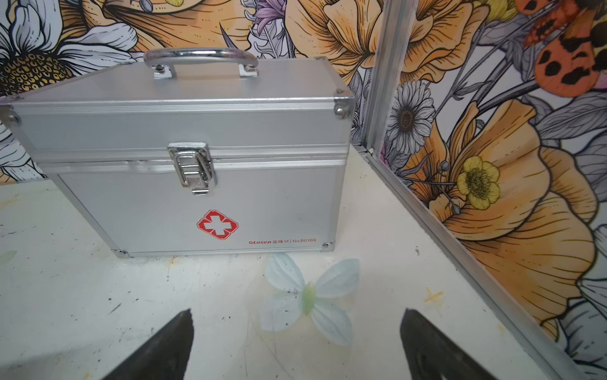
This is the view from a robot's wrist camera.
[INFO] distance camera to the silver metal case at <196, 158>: 16 cm
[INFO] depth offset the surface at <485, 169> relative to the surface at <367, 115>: -19 cm
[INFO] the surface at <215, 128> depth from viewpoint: 16 cm
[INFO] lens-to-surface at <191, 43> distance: 33 cm
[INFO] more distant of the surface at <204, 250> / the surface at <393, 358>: The surface at <204, 250>
